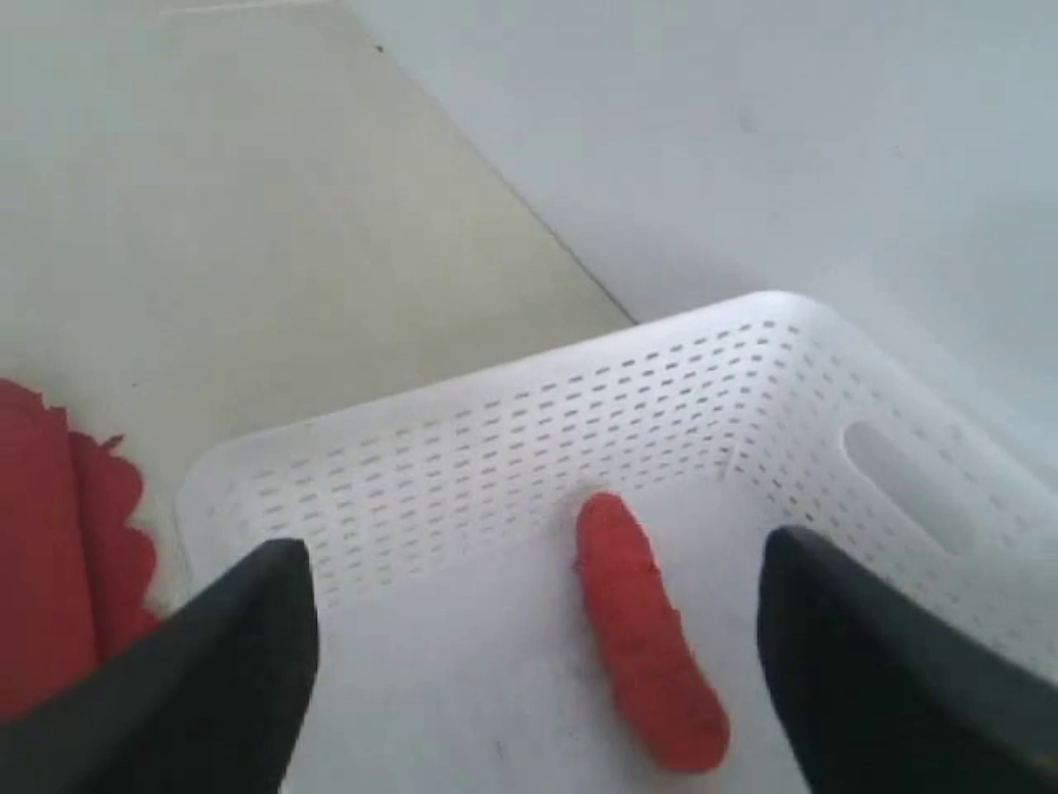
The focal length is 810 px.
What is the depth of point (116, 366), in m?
0.367
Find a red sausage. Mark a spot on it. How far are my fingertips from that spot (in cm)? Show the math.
Where the fingertips would meet: at (536, 593), depth: about 12.0 cm
Red sausage: at (648, 637), depth: about 26.9 cm
Ahead = object depth - fingertip depth = 26.9 - 12.0 = 14.9 cm
Right of the fingertips: about 3.9 cm
Down from the fingertips: about 5.6 cm
Total distance = sqrt(ahead^2 + right^2 + down^2) = sqrt(14.9^2 + 3.9^2 + 5.6^2) = 16.4 cm
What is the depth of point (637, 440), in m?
0.300
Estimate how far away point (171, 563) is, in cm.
29.5
